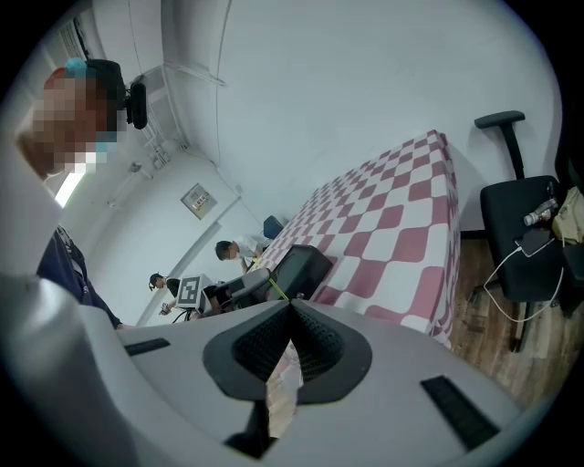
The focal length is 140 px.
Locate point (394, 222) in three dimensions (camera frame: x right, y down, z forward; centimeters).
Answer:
(24.6, -2.4, 28.7)

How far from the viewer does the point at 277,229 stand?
2095 mm

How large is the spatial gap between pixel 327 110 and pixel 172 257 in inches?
116.26

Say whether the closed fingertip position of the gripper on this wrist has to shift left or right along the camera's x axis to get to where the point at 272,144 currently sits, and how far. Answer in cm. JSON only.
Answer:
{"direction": "left", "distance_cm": 17.0}

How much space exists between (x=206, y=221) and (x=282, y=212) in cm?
143.4

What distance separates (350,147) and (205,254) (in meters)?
2.67

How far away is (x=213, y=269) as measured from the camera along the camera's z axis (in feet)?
7.67

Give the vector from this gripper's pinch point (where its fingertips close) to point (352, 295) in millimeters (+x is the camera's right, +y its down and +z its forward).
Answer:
(126, 73, 138)

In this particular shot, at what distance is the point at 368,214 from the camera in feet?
1.29

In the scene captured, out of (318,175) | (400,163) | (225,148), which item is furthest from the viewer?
(225,148)

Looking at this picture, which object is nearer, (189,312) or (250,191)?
(189,312)

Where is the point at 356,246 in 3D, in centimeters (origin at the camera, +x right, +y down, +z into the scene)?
(16.7, 3.8, 33.9)

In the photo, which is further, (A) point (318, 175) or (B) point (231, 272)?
(B) point (231, 272)

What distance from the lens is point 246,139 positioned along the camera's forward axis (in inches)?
48.68

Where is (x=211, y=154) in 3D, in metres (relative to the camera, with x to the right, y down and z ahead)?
(-1.417, -1.364, 2.032)

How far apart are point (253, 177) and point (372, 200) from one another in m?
1.74

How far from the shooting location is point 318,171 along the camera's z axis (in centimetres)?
107.5

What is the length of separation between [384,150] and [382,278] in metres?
0.75

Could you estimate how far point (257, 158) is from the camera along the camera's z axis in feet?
4.60

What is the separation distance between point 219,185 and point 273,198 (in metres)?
1.30

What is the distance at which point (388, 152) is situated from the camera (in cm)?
58.5

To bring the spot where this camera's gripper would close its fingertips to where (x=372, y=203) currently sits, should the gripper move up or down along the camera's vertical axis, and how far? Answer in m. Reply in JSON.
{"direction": "up", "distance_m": 0.146}

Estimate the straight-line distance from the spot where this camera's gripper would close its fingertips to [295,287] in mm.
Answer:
224

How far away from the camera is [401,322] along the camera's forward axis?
5.65 inches

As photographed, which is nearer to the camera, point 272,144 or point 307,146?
point 307,146

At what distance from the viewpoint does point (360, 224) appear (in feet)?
1.27

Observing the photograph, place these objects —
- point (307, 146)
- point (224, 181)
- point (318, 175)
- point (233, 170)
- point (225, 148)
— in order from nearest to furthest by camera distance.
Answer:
1. point (307, 146)
2. point (318, 175)
3. point (225, 148)
4. point (233, 170)
5. point (224, 181)
